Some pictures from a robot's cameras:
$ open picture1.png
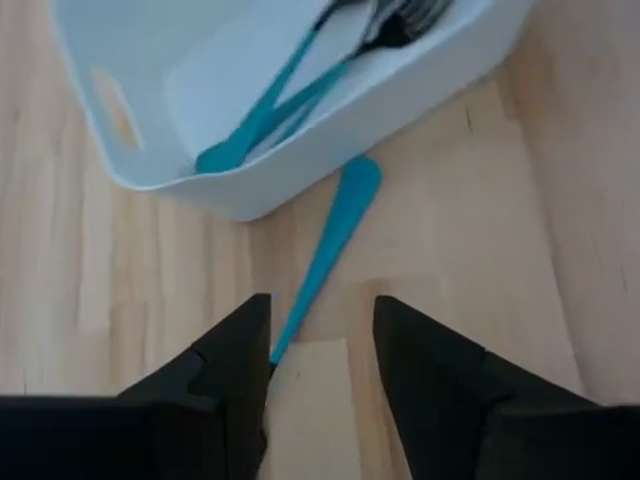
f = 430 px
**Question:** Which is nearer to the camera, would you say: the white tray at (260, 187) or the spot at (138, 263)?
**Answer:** the white tray at (260, 187)

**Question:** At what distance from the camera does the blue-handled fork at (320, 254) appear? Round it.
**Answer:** about 0.21 m

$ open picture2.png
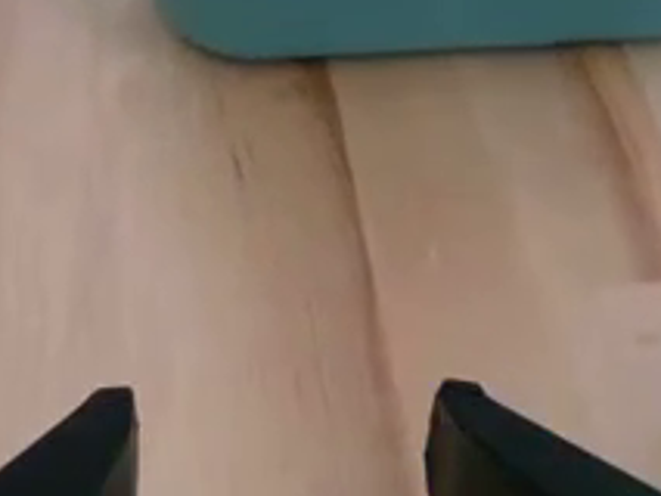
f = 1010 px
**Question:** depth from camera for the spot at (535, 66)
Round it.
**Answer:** about 0.31 m

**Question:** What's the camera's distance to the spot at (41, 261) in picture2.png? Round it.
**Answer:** about 0.25 m

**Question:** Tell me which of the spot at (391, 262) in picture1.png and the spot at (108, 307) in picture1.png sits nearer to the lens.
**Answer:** the spot at (391, 262) in picture1.png

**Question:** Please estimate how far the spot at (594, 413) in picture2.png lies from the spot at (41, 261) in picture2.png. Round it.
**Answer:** about 0.14 m

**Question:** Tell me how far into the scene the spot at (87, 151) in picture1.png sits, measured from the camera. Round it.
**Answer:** about 0.27 m

